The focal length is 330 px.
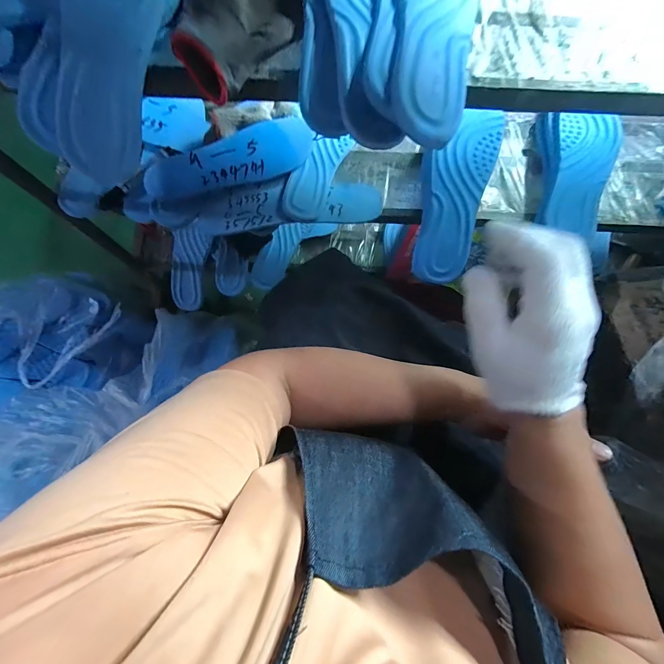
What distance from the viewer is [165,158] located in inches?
17.44

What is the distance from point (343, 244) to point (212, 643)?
636 mm

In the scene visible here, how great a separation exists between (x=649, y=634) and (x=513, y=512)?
0.362ft

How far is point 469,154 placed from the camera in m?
0.43

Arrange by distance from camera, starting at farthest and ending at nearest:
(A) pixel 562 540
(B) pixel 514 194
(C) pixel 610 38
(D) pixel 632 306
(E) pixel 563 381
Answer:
(B) pixel 514 194 → (D) pixel 632 306 → (C) pixel 610 38 → (A) pixel 562 540 → (E) pixel 563 381

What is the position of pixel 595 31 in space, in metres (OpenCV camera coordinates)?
(0.248, -0.283, 0.307)

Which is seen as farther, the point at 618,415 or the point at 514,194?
the point at 514,194

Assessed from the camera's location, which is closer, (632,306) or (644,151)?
(632,306)

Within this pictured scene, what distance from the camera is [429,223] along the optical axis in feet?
1.43

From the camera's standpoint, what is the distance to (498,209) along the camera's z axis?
1.558ft

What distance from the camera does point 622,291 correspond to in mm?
446

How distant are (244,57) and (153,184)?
0.25 meters

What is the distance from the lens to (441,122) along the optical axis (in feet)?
0.85

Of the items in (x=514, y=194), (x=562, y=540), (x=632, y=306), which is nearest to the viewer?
(x=562, y=540)

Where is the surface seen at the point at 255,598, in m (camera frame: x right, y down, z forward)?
(-0.037, 0.127, 0.155)

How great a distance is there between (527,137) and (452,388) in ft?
1.42

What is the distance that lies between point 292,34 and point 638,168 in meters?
0.54

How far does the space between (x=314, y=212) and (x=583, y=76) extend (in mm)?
305

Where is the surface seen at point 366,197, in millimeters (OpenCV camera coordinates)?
(51, -197, 477)

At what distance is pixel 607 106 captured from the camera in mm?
296

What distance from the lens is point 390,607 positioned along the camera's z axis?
190 millimetres

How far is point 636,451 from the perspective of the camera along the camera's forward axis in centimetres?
40.3

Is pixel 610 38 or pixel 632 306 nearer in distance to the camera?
pixel 610 38
